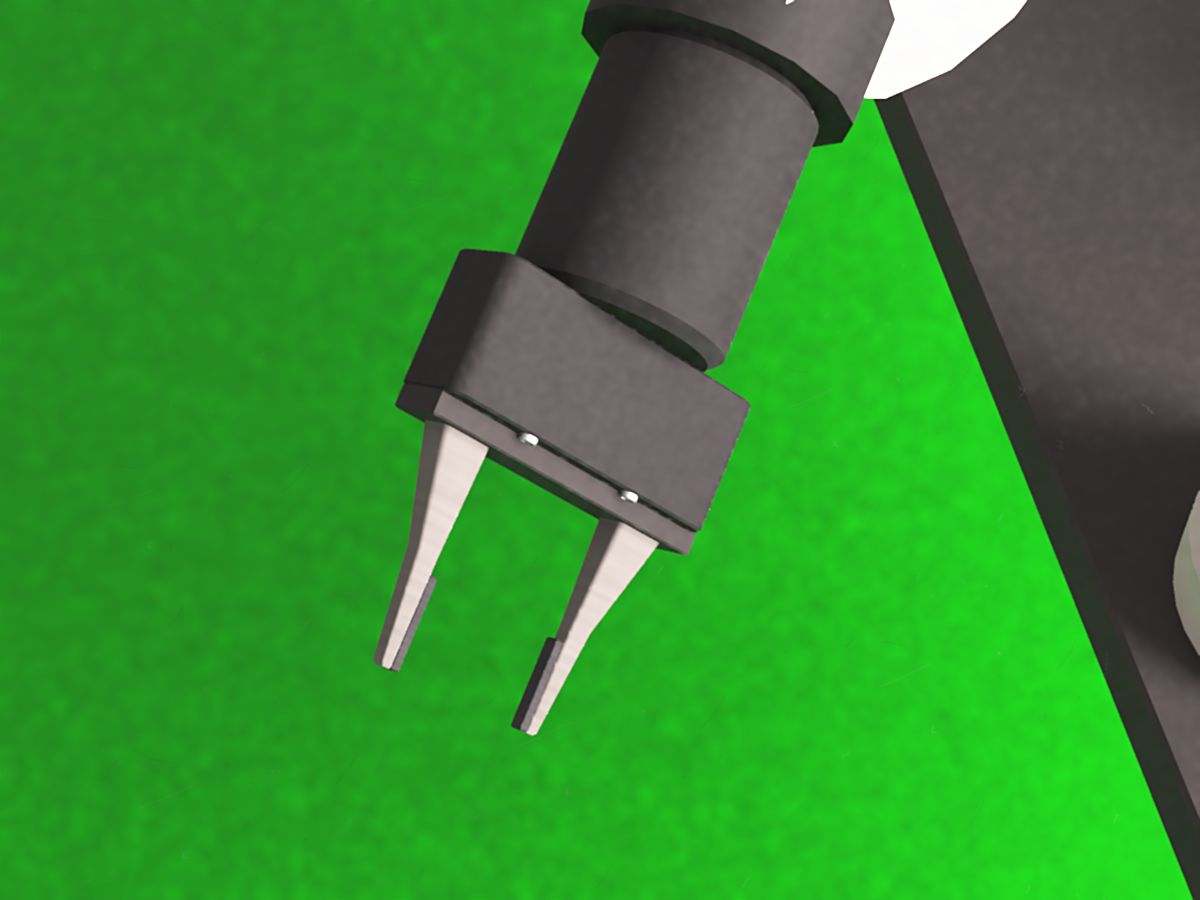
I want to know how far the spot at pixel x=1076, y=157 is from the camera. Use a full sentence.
The spot at pixel x=1076, y=157 is at a depth of 1.0m.
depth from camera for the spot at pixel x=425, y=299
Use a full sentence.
The z-distance from the camera to the spot at pixel x=425, y=299 is 2.2m.
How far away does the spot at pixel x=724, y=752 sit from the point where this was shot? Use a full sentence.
The distance between the lens and the spot at pixel x=724, y=752 is 1.9m.
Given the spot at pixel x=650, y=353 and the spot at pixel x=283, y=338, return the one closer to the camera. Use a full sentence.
Between the spot at pixel x=650, y=353 and the spot at pixel x=283, y=338, the one that comes first in depth is the spot at pixel x=650, y=353.
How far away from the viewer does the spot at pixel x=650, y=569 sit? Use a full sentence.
From the lens, the spot at pixel x=650, y=569 is about 2.0m away.
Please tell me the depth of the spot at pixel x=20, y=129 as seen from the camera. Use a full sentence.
The photo places the spot at pixel x=20, y=129 at a depth of 2.3m.
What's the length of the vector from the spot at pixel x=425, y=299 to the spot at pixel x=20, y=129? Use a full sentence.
The vector from the spot at pixel x=425, y=299 to the spot at pixel x=20, y=129 has a length of 0.5m.
